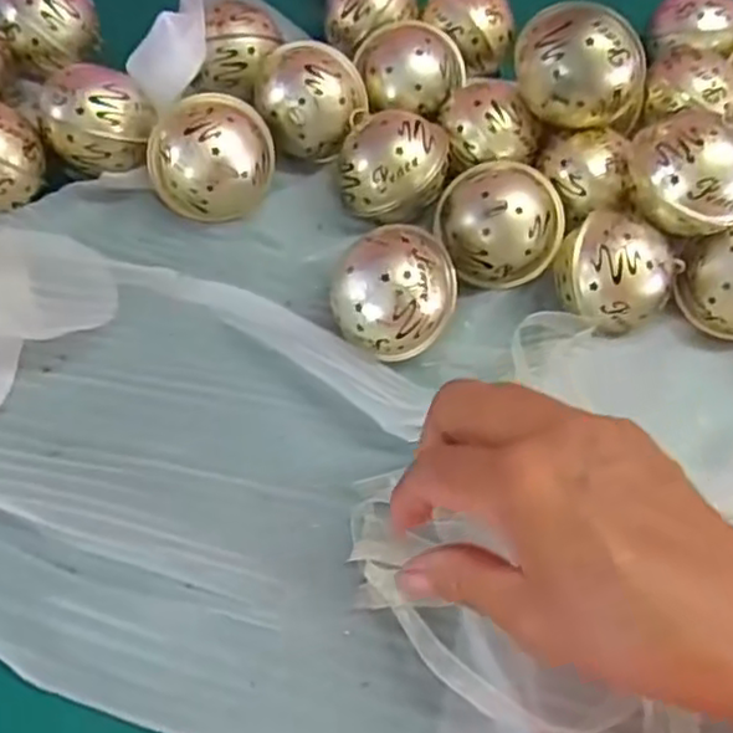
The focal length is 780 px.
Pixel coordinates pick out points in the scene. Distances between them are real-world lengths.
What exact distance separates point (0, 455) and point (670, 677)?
0.272 metres

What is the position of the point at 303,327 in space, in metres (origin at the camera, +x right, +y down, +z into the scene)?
(-0.030, -0.018, 0.368)

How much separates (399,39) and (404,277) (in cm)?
15.3

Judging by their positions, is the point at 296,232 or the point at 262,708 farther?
the point at 296,232

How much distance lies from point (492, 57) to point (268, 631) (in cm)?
32.6

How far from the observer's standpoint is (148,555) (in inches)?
12.42

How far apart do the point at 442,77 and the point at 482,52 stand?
42 mm

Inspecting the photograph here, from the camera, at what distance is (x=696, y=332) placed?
38.6 cm

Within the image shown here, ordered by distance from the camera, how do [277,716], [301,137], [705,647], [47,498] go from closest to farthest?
[705,647] → [277,716] → [47,498] → [301,137]

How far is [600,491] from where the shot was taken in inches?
9.03

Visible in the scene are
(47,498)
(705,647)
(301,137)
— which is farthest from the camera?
(301,137)

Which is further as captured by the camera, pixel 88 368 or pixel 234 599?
pixel 88 368

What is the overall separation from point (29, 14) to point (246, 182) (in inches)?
5.95

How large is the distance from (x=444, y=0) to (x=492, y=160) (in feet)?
0.374

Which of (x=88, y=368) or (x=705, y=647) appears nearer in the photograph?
(x=705, y=647)

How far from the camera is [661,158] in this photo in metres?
0.345

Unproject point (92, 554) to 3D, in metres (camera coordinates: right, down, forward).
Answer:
(-0.110, 0.076, 0.314)

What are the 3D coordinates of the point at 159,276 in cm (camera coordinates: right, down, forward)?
(-9.9, -4.3, 37.6)

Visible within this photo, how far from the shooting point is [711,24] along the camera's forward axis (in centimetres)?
44.2

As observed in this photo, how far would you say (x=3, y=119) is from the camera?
1.198ft

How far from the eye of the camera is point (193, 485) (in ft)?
1.097

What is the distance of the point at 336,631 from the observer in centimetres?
30.9

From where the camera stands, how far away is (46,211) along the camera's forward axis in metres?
0.387
